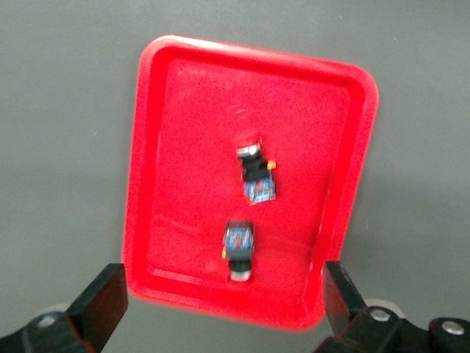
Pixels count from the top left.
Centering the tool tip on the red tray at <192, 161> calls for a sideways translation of 58 mm to the left.
